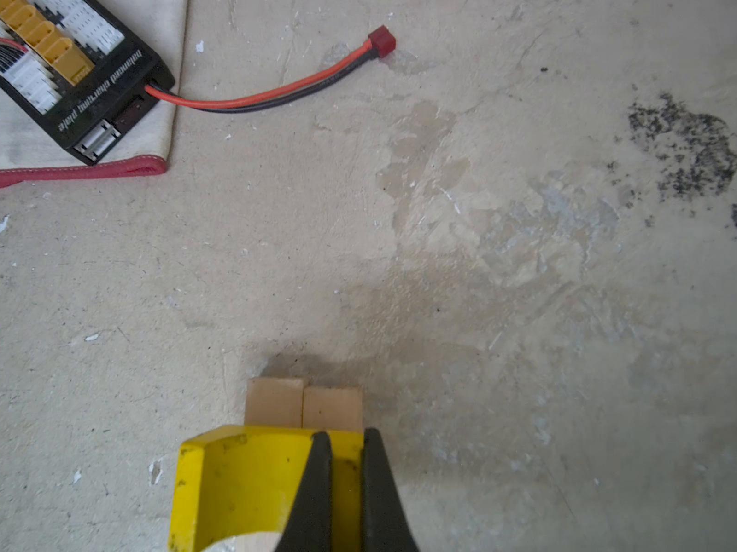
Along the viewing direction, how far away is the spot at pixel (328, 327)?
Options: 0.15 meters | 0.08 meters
0.15 meters
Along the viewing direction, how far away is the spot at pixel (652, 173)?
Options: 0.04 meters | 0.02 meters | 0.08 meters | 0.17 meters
0.17 meters
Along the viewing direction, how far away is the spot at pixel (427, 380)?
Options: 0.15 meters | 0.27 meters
0.15 meters
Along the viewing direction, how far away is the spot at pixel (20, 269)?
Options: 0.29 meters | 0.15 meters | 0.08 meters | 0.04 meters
0.15 meters
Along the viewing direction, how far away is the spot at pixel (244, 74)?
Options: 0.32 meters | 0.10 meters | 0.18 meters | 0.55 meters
0.18 meters
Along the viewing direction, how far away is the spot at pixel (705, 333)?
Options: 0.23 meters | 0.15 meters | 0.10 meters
0.15 meters
